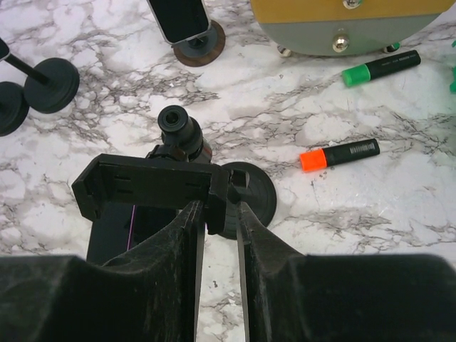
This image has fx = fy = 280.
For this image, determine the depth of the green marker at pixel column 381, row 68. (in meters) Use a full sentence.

From the lens, the green marker at pixel column 381, row 68 is about 0.40 meters away.

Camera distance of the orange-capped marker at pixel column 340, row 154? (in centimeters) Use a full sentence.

The z-distance from the camera to the orange-capped marker at pixel column 340, row 154 is 38 centimeters.

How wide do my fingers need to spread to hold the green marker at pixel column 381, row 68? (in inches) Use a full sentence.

The physical width of the green marker at pixel column 381, row 68 comes out to 1 inch.

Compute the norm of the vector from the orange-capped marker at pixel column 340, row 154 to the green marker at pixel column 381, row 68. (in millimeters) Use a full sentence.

In the real scene, the orange-capped marker at pixel column 340, row 154 and the green marker at pixel column 381, row 68 are separated by 143 millimeters, point to point.

